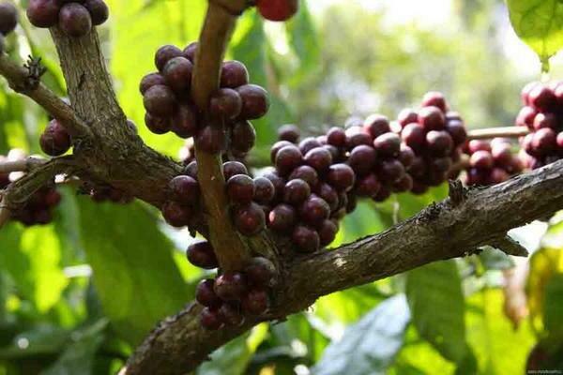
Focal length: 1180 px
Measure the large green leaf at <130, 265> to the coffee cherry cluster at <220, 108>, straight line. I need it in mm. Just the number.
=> 314
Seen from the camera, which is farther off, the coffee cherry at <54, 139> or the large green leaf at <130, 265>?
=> large green leaf
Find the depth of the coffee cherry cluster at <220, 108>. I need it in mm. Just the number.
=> 448
